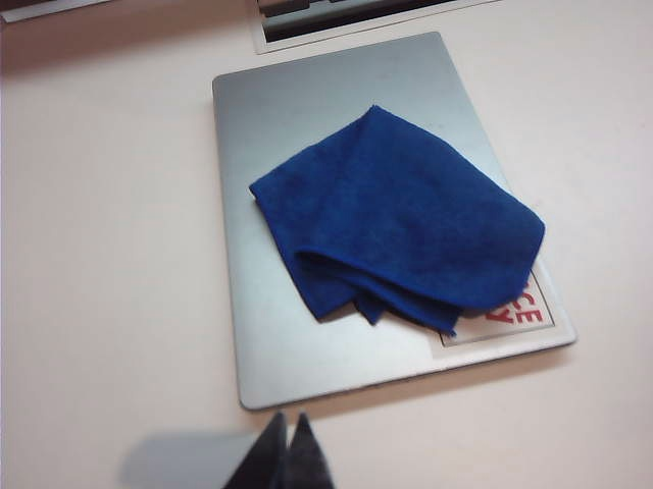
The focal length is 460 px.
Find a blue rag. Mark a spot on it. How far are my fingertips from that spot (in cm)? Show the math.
Where the fingertips would meet: pixel (289, 431), depth ~ 9.5 cm
Blue rag: pixel (386, 223), depth ~ 32.5 cm
Ahead = object depth - fingertip depth = 32.5 - 9.5 = 23.0 cm
Right of the fingertips ~ 4.5 cm
Down from the fingertips ~ -5.4 cm
Straight-line distance = sqrt(ahead**2 + right**2 + down**2) = sqrt(23.0**2 + 4.5**2 + (-5.4)**2) = 24.1 cm
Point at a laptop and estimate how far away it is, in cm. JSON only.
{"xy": [275, 109], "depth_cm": 42.9}
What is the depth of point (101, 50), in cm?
52.6
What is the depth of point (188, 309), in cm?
36.2
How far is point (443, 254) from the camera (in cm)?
31.7
